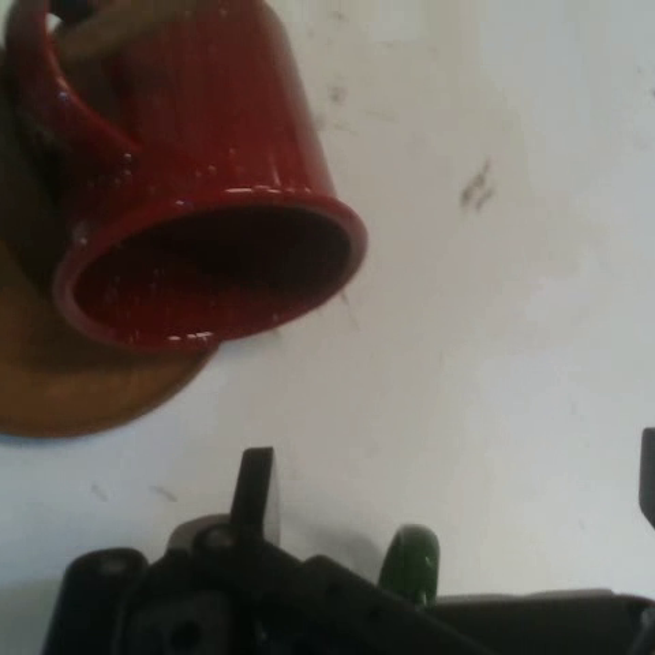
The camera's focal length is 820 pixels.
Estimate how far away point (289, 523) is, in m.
0.33
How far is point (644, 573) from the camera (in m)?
0.33
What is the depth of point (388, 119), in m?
0.39
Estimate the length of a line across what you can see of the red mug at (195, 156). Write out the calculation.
True size ≈ 8.0 cm
Endpoints: (57, 185), (315, 132)
Size in the image = √((315 − 57)² + (185 − 132)²) = 263 px
